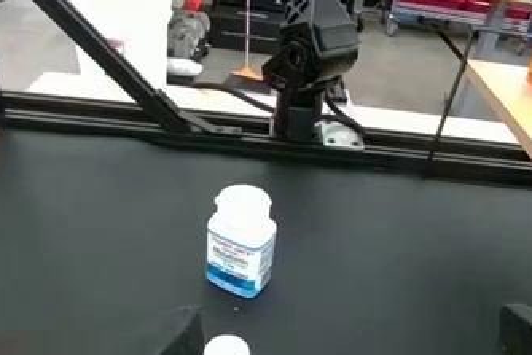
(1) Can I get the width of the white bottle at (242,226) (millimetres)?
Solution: about 52 millimetres
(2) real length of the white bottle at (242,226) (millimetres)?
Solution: about 90 millimetres
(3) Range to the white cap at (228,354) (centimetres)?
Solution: about 30.5 centimetres
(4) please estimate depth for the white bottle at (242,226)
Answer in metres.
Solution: about 0.390 metres
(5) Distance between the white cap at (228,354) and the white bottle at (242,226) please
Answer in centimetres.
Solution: about 11.5 centimetres
